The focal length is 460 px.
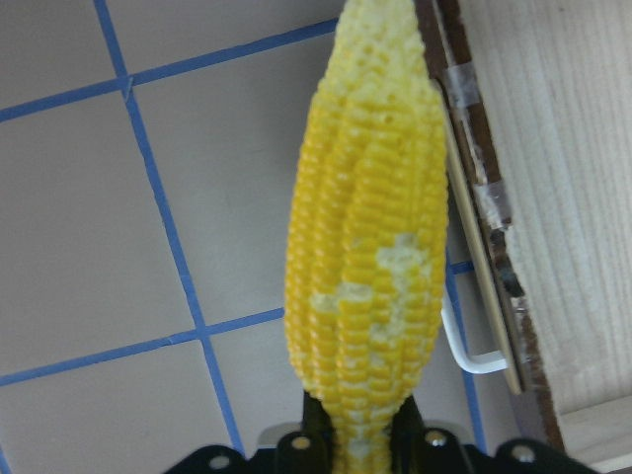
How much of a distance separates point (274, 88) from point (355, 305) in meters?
0.330

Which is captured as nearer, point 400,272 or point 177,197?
point 400,272

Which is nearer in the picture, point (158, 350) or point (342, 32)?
point (342, 32)

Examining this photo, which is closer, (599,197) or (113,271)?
(599,197)

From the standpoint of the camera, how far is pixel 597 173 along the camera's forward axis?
31.2 cm

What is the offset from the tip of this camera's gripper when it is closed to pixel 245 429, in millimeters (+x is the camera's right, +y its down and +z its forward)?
(-88, 138, 309)

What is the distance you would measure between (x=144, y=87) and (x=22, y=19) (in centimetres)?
11.7

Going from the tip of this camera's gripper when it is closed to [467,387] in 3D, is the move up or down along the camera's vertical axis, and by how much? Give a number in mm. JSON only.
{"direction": "down", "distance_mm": 93}

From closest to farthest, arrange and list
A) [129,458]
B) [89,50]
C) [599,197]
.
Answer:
[599,197]
[89,50]
[129,458]

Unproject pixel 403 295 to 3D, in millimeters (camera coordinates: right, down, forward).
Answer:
(22, 15, 120)

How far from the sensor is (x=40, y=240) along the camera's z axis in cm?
42.9

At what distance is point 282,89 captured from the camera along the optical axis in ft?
1.340

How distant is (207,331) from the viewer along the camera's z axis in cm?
45.0

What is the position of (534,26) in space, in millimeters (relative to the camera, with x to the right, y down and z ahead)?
(139, -137, 293)

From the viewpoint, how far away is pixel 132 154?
416 millimetres

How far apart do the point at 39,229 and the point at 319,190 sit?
0.402 metres

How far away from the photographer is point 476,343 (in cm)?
45.5

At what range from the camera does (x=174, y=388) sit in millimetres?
460

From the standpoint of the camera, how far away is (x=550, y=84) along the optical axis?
11.83 inches

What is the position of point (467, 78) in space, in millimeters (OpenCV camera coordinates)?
(75, -81, 230)

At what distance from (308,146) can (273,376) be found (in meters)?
0.375

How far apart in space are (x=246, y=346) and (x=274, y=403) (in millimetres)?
67

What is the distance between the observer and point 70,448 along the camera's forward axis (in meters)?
0.471

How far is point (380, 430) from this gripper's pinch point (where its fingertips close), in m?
0.035

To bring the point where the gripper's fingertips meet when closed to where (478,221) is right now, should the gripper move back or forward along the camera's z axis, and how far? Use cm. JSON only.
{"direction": "forward", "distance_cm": 10.9}

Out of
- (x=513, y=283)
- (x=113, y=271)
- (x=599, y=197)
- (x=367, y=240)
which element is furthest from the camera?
(x=113, y=271)

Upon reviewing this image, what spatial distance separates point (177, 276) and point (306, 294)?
34.0 centimetres
